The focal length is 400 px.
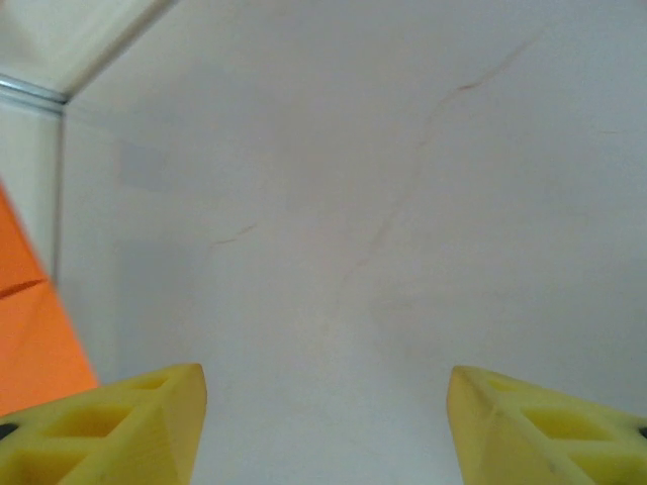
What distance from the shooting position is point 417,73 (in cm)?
25.4

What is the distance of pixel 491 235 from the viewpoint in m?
0.22

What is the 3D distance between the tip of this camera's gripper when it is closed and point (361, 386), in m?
0.18

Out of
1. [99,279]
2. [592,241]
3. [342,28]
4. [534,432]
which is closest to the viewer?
[534,432]

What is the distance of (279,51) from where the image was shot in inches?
13.34

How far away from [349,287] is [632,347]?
15.6cm

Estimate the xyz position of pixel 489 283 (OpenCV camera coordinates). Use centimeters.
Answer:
(9.2, 2.2, 21.7)

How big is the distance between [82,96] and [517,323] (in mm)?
699

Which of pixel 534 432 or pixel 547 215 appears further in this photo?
pixel 547 215

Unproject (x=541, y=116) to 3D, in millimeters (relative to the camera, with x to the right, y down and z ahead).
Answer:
(115, -66, 206)

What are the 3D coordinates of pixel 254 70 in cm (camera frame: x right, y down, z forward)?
(-6.1, -15.6, 35.8)

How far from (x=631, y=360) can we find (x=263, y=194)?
0.27 m

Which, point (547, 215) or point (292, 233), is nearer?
point (547, 215)

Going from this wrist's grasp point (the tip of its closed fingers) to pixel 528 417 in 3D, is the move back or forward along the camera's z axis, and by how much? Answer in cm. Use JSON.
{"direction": "back", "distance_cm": 2.5}

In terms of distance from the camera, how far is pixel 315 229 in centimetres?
29.7

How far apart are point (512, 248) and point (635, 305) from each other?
0.191ft

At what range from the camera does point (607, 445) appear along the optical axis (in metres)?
0.06

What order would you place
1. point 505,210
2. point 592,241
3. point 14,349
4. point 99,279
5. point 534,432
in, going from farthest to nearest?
point 99,279 → point 14,349 → point 505,210 → point 592,241 → point 534,432

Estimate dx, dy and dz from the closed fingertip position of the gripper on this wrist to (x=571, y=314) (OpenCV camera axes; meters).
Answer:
(0.120, 0.002, 0.098)

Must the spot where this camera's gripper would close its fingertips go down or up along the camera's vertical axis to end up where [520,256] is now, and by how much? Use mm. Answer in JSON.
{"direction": "up", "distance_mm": 26}

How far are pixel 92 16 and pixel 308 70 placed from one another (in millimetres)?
375

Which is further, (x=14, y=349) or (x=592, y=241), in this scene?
(x=14, y=349)

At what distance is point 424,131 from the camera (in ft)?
0.81

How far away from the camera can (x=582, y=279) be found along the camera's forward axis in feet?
0.62

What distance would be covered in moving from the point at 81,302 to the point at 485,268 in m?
0.56

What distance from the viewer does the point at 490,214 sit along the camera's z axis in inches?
8.63

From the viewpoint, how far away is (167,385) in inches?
3.10
